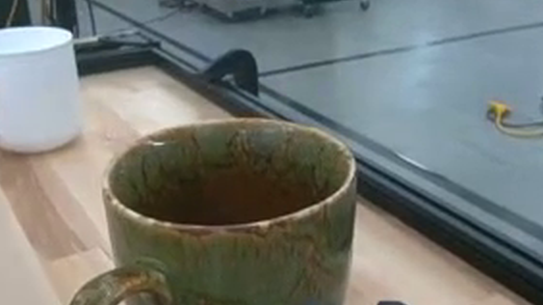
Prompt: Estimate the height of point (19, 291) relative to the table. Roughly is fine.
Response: 0.00 metres

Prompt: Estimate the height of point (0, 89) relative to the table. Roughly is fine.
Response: 0.06 metres

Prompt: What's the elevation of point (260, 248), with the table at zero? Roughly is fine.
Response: 0.10 metres

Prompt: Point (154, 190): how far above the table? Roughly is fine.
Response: 0.09 metres

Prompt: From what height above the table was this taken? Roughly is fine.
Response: 0.22 metres

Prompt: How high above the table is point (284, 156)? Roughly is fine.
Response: 0.10 metres

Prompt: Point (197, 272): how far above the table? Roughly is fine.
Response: 0.09 metres

